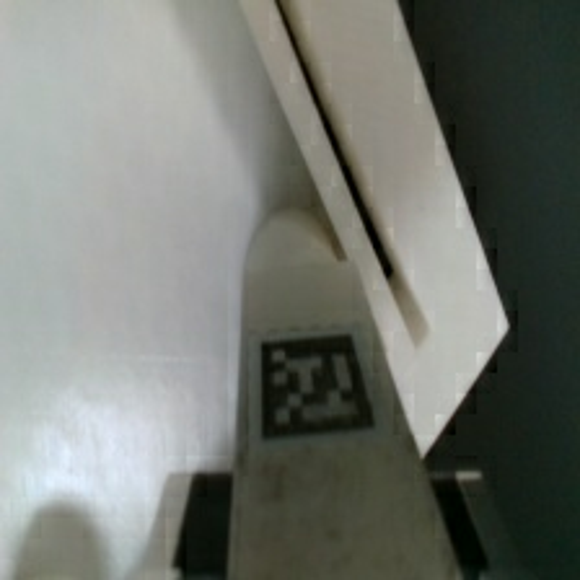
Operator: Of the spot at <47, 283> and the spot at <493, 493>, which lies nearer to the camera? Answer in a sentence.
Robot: Of the spot at <47, 283> and the spot at <493, 493>, the one in front from the camera's view is the spot at <47, 283>.
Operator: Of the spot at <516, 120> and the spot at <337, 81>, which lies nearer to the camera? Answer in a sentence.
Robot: Of the spot at <516, 120> and the spot at <337, 81>, the one in front from the camera's view is the spot at <337, 81>.
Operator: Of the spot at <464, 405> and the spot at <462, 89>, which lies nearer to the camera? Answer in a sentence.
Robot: Of the spot at <464, 405> and the spot at <462, 89>, the one in front from the camera's view is the spot at <462, 89>.
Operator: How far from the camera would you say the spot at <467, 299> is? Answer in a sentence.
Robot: The spot at <467, 299> appears at a camera distance of 4.8in.
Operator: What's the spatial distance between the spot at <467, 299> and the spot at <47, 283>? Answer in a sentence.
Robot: The vector from the spot at <467, 299> to the spot at <47, 283> has a length of 5.0in.
